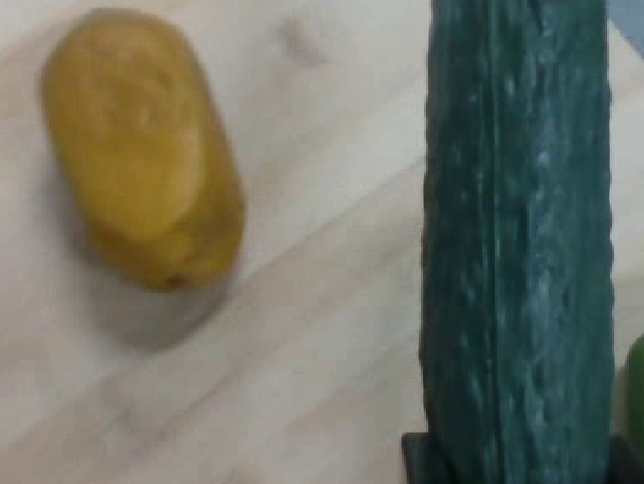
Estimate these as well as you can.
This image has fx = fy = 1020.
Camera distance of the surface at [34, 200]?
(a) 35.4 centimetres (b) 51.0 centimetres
a
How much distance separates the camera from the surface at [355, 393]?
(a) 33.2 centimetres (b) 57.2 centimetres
a
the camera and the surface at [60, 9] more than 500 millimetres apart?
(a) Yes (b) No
b
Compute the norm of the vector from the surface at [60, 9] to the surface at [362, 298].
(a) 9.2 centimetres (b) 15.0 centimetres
b
